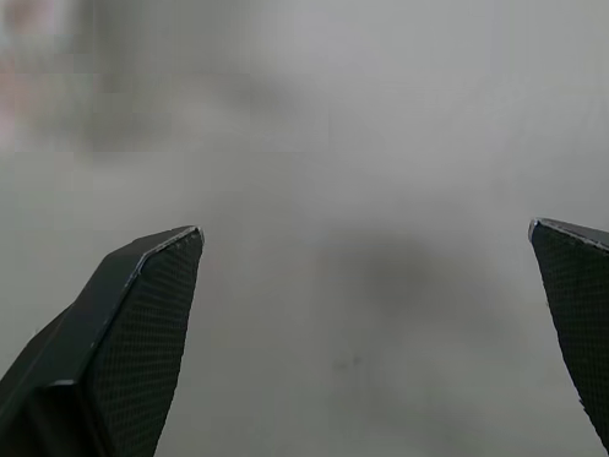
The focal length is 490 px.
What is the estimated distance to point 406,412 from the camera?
12.7 cm

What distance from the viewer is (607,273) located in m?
0.074

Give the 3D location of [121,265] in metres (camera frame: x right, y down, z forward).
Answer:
(-0.027, 0.005, 0.074)

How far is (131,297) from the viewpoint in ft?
0.228

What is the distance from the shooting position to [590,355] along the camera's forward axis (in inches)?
3.14

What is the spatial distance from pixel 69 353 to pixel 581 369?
0.262 feet

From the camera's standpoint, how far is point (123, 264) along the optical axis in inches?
2.94

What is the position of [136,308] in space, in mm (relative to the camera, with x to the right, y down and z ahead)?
(-24, 11, 71)

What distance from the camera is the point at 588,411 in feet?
0.264

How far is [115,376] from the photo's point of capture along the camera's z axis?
0.065m

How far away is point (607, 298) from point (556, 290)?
0.017m

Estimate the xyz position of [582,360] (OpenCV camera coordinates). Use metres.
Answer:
(0.048, 0.023, 0.082)

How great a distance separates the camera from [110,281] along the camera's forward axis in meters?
0.071

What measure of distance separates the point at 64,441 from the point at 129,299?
1.9 centimetres

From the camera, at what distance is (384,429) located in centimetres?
12.7
